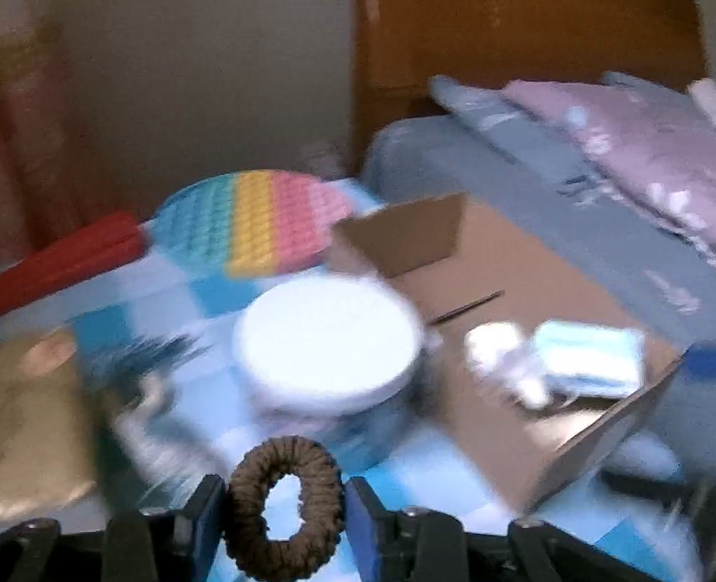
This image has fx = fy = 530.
front-most of pixel (167, 385), the gold-wrapped package located at (9, 426) ... gold-wrapped package located at (9, 426)
Distance (the gold-wrapped package located at (9, 426), the white-lidded jar located at (326, 342)) (millimeters) ... 170
the white-lidded jar located at (326, 342) or pixel (38, 160) in front ... white-lidded jar located at (326, 342)
